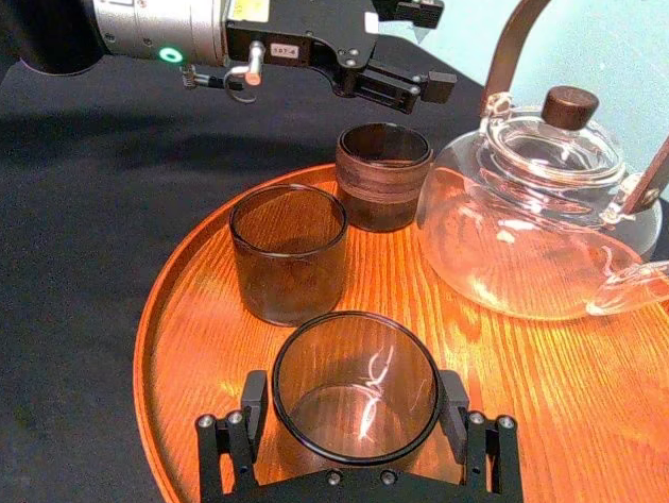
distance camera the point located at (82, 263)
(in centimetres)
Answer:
Roughly 28.8 cm
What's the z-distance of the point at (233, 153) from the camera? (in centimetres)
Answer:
Roughly 40.8 cm
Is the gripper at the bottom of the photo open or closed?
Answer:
Open, around a cup
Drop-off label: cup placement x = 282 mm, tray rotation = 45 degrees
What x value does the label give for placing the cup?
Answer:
282 mm
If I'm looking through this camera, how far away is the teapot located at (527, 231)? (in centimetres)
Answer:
Roughly 22.6 cm
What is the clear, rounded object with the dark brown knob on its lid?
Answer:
A glass teapot
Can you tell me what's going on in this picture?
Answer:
A robot gripper is around a smoky glass cup on a round wooden tray with two other cups and a clear glass teapot, while another robot arm reaches in from above.
